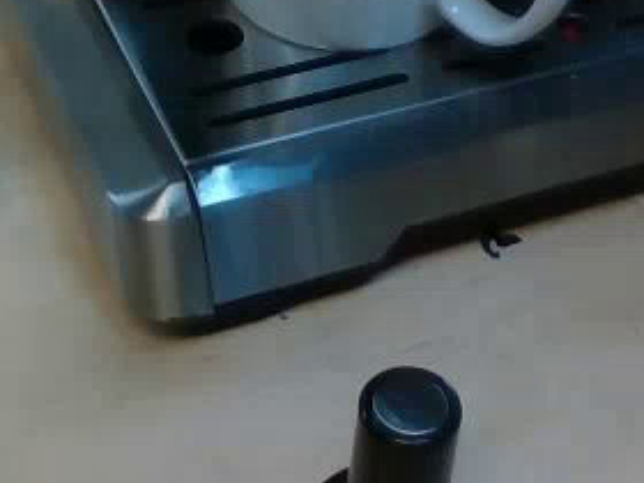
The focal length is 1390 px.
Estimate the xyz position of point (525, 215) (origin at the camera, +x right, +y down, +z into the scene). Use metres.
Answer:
(0.068, -0.009, 0.473)

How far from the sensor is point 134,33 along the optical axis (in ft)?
1.45

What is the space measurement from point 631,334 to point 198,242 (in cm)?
14.0

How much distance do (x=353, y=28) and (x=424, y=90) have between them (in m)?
0.03

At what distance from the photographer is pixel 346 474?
1.229 feet

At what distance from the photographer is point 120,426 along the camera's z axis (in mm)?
401

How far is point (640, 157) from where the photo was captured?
1.501 feet

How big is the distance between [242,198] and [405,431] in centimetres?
10.4

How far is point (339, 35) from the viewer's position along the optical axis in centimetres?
43.5

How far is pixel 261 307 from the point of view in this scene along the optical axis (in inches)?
17.24

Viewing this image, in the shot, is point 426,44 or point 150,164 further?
point 426,44

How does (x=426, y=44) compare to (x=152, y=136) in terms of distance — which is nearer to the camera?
(x=152, y=136)

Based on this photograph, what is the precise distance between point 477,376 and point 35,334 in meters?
0.14

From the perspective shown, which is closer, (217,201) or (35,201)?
(217,201)

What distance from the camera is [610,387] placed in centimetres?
42.2

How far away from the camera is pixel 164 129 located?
1.344 feet

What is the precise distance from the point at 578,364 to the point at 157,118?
0.484 feet

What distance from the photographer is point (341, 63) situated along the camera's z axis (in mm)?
435

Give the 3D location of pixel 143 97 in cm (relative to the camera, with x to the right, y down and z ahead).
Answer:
(-5.3, -4.3, 41.9)

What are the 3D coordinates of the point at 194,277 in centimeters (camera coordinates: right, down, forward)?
(-3.7, 1.0, 40.4)

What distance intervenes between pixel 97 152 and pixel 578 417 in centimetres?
16.2
